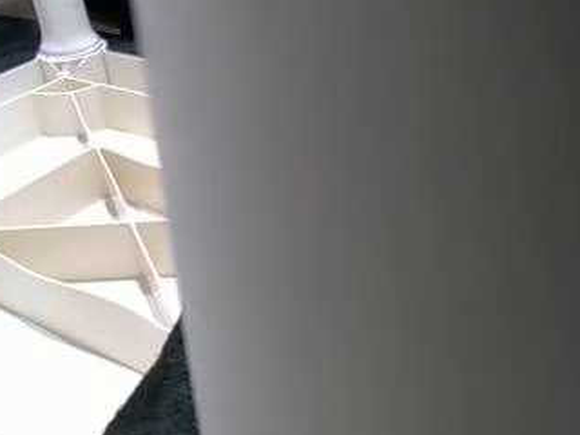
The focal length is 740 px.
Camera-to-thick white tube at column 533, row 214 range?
48 millimetres

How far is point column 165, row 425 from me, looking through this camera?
71 millimetres

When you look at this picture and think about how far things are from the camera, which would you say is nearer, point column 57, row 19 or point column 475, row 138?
point column 475, row 138

